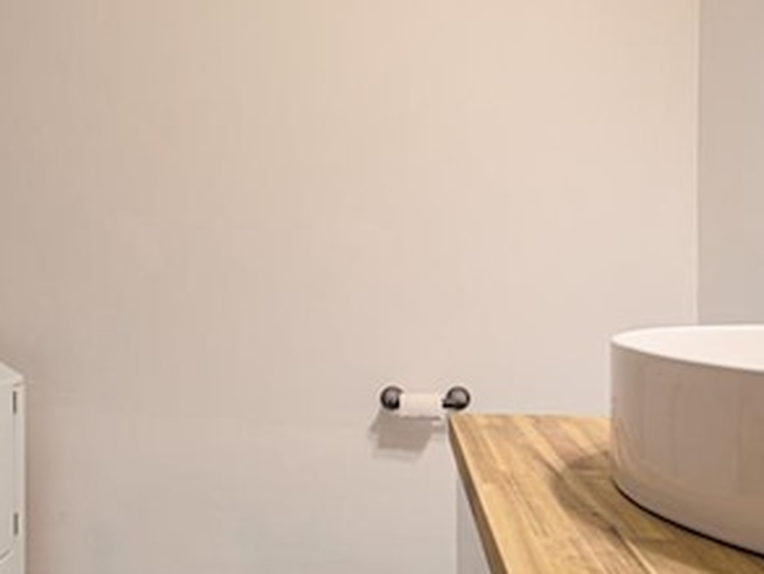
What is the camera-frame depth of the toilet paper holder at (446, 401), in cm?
176.8
